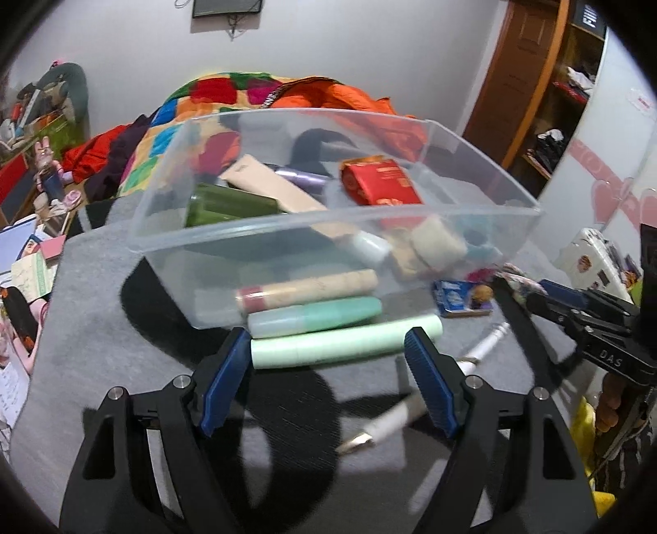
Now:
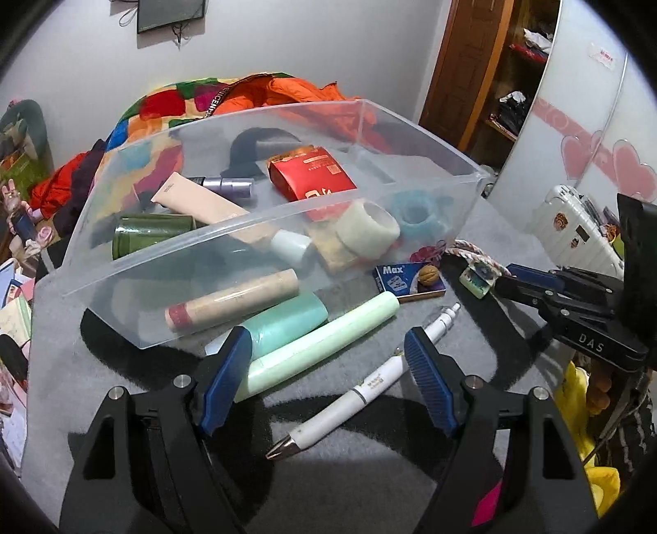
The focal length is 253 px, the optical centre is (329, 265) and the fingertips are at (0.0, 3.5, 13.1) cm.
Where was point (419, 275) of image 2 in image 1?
[474, 293]
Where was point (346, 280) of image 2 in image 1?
[413, 289]
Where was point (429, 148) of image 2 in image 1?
[489, 178]
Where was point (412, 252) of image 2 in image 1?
[469, 272]
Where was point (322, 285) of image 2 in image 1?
[392, 290]
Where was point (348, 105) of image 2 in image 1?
[409, 122]
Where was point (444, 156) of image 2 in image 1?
[501, 186]
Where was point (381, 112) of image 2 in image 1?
[449, 135]
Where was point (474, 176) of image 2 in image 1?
[534, 209]
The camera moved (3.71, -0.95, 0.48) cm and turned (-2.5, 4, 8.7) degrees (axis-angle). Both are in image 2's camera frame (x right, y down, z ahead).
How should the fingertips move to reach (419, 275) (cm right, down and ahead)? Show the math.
In image 1: (474, 293)
Lens distortion: too large to triangulate
Estimated depth ≈ 16.4 cm
Right of the camera ≈ 6.1 cm
Down from the camera ≈ 0.6 cm
Offset = (right, down, depth) - fingertips = (6.1, 0.6, 16.4) - (0.0, 3.5, 13.1) = (6.1, -2.9, 3.3) cm
Is that point where the fingertips would close? no
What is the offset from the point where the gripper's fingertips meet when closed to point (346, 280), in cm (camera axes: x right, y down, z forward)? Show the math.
In image 1: (413, 289)
Lens distortion: too large to triangulate
Estimated depth ≈ 17.0 cm
Right of the camera = (x - centre x) × depth / focal length = (346 - 329) × 17.0 / 253 = 1.1 cm
Down from the camera = (y - centre y) × depth / focal length = (280 - 265) × 17.0 / 253 = 1.0 cm
Offset = (right, down, depth) - fingertips = (1.1, 1.0, 17.0) - (0.0, 3.5, 13.1) = (1.1, -2.5, 3.9) cm
Is that point where the fingertips would close? no
